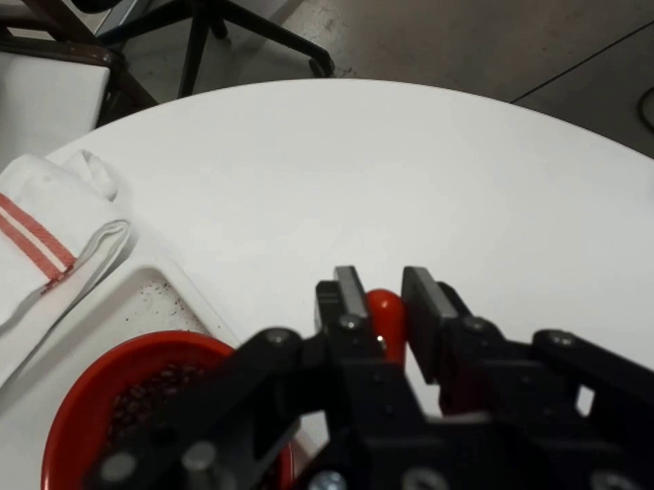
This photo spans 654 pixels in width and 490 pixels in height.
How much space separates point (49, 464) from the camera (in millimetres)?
298

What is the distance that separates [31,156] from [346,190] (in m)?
0.279

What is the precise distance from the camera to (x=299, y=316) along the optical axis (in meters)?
0.381

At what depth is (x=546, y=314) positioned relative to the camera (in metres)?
0.359

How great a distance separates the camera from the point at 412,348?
16.6 centimetres

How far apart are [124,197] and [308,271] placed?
183 mm

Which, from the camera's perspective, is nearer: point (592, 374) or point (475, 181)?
point (592, 374)

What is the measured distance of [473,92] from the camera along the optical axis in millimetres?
1298

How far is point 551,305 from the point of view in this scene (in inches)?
14.20

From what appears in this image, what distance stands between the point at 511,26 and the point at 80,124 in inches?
44.60

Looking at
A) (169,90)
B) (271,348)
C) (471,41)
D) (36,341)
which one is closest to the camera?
(271,348)

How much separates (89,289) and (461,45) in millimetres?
1241

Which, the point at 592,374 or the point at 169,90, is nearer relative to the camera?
the point at 592,374

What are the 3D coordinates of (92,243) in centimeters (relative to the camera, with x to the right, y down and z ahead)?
(-17.8, -0.1, 36.6)

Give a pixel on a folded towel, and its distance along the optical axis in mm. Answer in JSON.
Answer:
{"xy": [8, 251], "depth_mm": 372}

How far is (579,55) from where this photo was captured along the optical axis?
1.289 m

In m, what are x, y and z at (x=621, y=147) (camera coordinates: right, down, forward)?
(0.219, -0.073, 0.393)

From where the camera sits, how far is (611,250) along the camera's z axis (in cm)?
36.9
